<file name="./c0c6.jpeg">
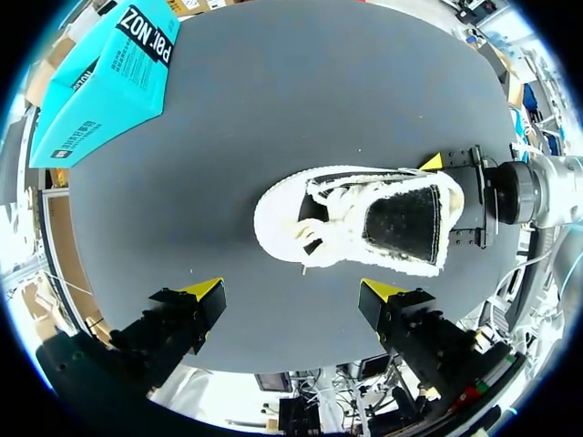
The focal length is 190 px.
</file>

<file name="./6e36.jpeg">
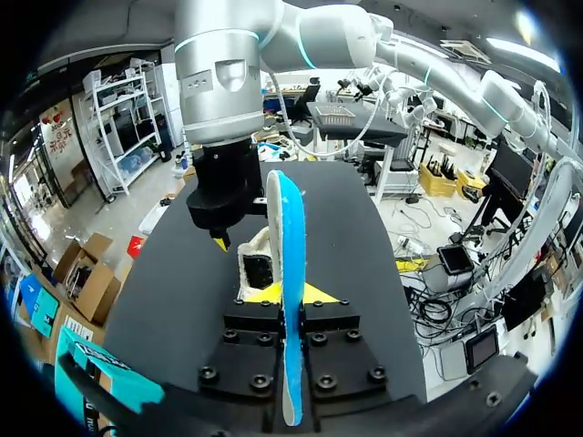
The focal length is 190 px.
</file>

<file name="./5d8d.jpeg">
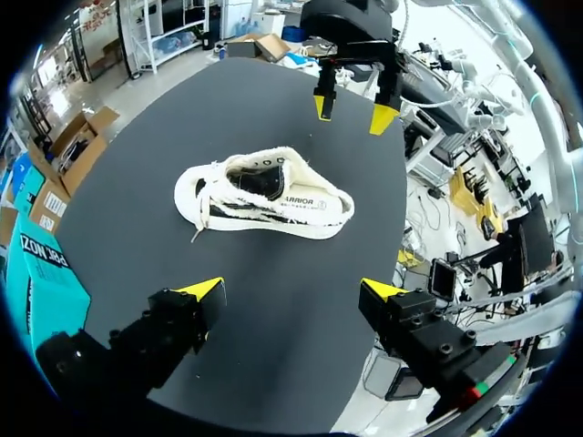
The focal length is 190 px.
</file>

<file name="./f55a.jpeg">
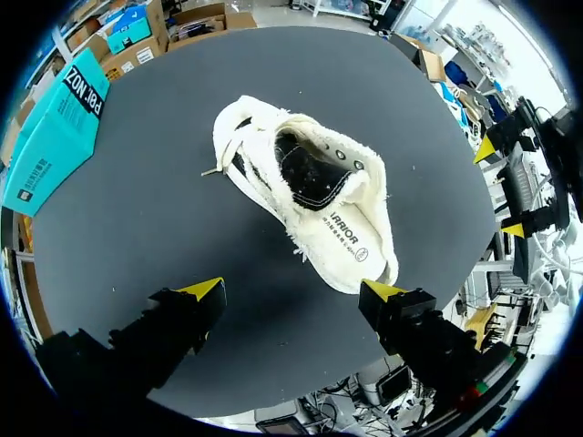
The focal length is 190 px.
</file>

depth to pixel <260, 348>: 7.1 inches.
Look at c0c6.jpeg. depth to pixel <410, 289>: 9.6 inches.
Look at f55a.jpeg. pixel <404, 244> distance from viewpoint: 9.1 inches.
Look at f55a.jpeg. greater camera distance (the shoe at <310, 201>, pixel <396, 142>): Pixel <396, 142>.
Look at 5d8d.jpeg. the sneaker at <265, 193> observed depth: 8.4 inches.
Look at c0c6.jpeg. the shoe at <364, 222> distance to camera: 5.6 inches.
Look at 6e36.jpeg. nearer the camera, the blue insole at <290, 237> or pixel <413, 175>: The blue insole at <290, 237>.
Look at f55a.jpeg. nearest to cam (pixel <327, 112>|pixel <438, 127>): Pixel <327, 112>.
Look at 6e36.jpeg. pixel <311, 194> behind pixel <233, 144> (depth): 15.7 inches.
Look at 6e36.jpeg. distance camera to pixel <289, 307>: 3.6 inches.
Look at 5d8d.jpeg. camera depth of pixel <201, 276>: 9.3 inches.
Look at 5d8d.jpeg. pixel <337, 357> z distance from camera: 8.7 inches.
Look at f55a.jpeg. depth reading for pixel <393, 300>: 2.9 inches.
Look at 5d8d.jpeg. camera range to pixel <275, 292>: 9.8 inches.
